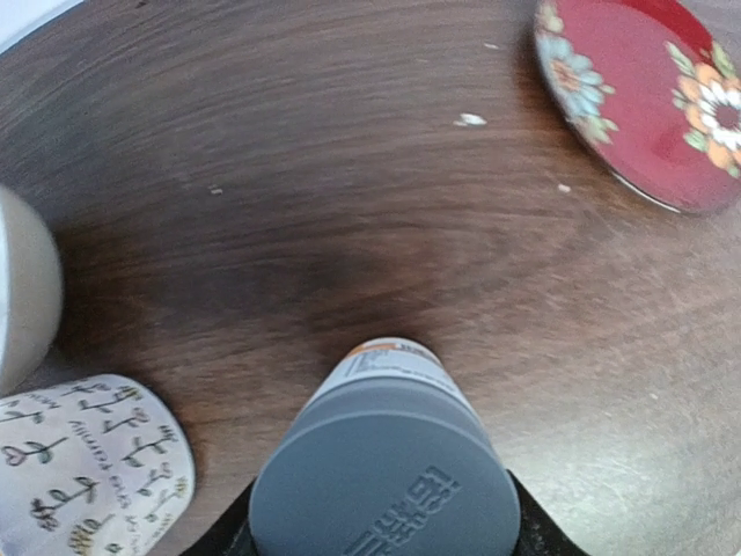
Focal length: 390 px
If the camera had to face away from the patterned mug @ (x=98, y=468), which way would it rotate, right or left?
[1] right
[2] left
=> 1
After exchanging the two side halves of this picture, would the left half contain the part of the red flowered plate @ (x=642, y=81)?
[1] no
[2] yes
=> 2
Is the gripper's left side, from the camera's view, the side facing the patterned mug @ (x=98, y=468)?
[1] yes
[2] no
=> 1
